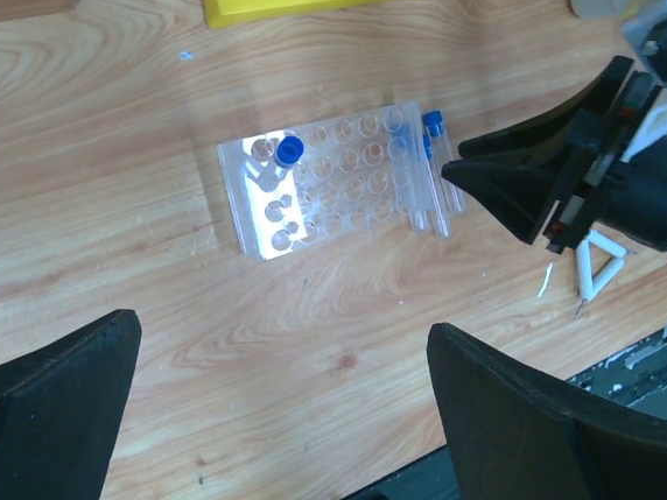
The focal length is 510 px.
Query: Sweeping a sheet leftward across the whole view, which ends up covered first: the blue cap located at column 289, row 153 or the small white triangle located at column 591, row 283?
Result: The small white triangle.
Query: If you extend the line from the small white triangle located at column 591, row 283 through the blue cap located at column 289, row 153 beyond the blue cap located at column 289, row 153, does it keep heading left or right horizontally?
Result: Left.
